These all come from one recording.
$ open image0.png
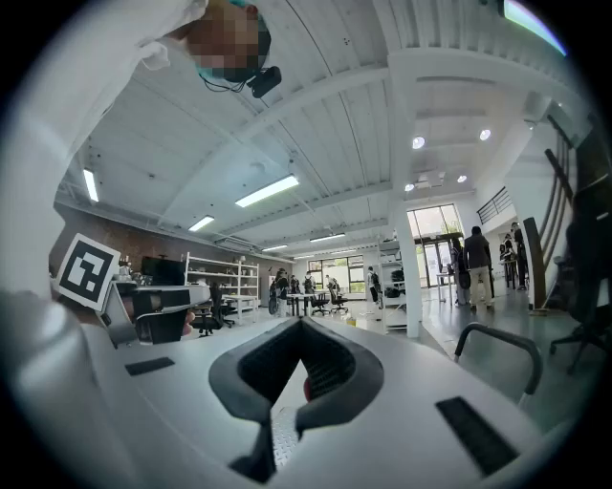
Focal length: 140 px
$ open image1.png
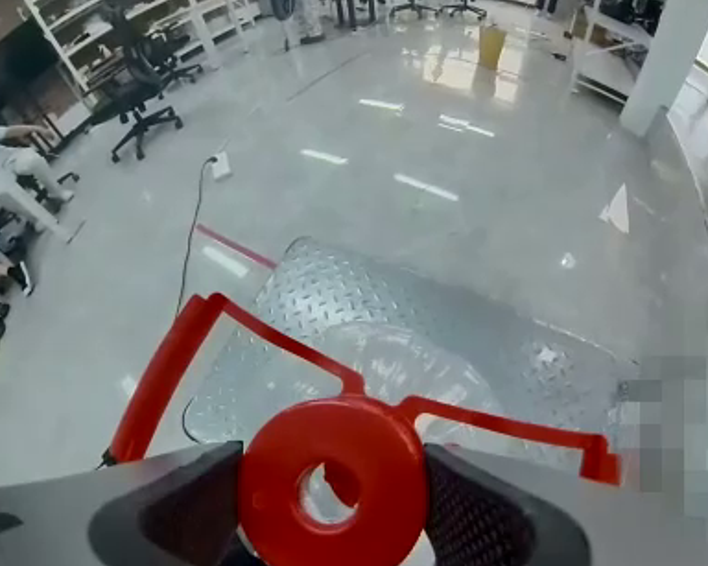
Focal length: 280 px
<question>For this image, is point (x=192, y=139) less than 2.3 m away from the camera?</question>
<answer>Yes</answer>
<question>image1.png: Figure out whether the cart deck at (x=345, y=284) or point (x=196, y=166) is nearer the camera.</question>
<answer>The cart deck at (x=345, y=284)</answer>
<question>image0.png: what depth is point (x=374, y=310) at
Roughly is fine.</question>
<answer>4.4 m</answer>
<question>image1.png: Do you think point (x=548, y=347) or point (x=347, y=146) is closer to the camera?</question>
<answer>Point (x=548, y=347)</answer>
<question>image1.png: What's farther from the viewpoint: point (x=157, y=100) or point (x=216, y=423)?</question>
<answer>Point (x=157, y=100)</answer>
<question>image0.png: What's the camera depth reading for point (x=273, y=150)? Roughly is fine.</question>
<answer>1.8 m</answer>
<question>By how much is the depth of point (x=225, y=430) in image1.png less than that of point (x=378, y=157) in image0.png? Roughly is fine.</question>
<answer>1.3 m</answer>
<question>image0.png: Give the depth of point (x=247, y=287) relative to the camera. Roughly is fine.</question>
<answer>5.2 m</answer>
